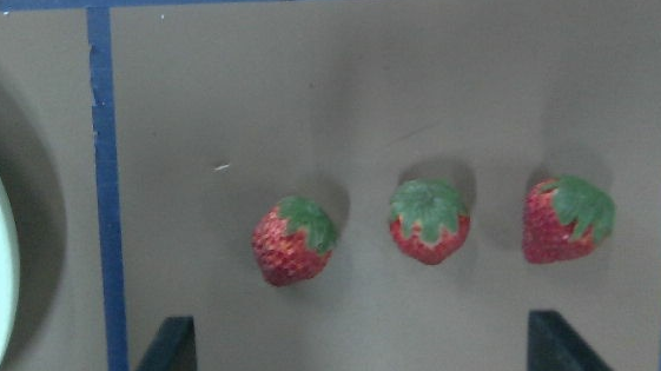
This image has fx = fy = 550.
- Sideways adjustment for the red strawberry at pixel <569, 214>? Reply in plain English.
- I need to move sideways to line up with the red strawberry at pixel <569, 214>, and the move is 7.8 centimetres to the right.
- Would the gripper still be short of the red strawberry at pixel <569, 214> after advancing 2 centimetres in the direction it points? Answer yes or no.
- yes
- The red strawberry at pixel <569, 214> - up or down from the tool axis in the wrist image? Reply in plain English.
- From the wrist cam's viewpoint, getting the tool on the red strawberry at pixel <569, 214> means going up.
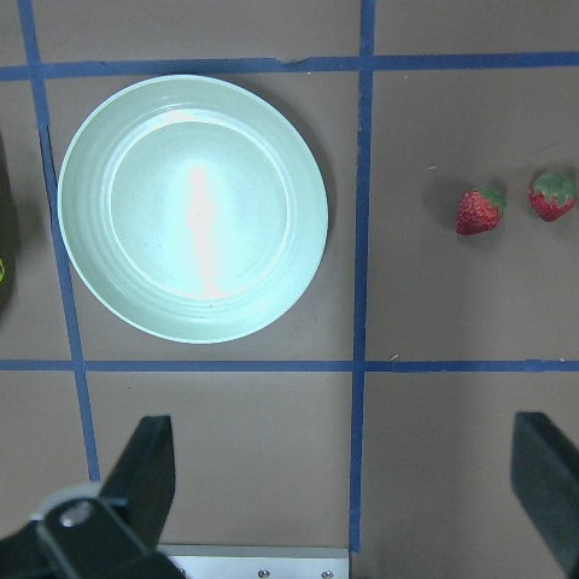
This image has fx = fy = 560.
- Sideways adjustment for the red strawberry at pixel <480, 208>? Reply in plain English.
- I need to move sideways to line up with the red strawberry at pixel <480, 208>, and the move is 11.0 centimetres to the right.
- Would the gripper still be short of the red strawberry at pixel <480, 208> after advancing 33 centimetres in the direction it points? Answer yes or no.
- no
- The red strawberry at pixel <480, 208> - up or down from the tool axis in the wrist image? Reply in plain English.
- From the wrist cam's viewpoint, getting the tool on the red strawberry at pixel <480, 208> means going up.
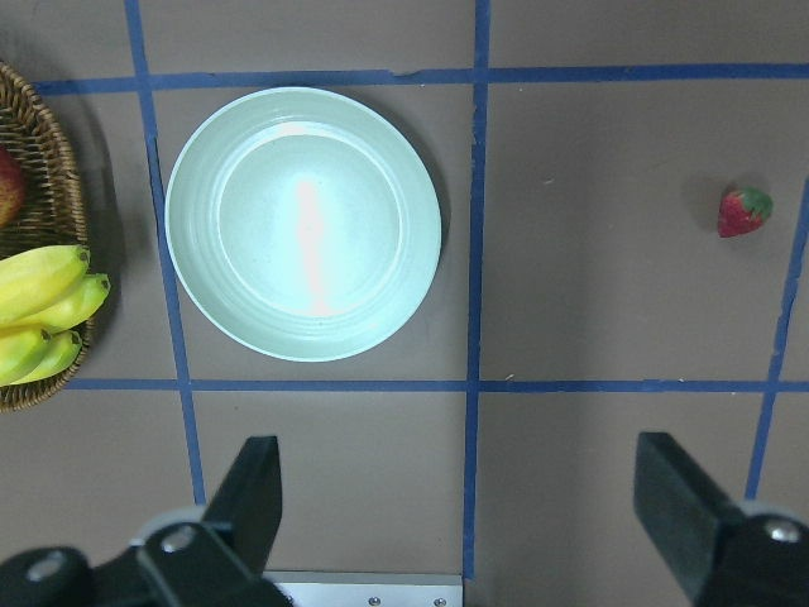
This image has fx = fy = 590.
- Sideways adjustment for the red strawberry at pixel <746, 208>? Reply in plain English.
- I need to move sideways to line up with the red strawberry at pixel <746, 208>, and the move is 20.9 centimetres to the right.
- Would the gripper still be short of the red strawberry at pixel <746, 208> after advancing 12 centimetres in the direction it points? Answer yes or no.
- yes
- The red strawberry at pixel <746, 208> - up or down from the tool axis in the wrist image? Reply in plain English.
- From the wrist cam's viewpoint, getting the tool on the red strawberry at pixel <746, 208> means going up.
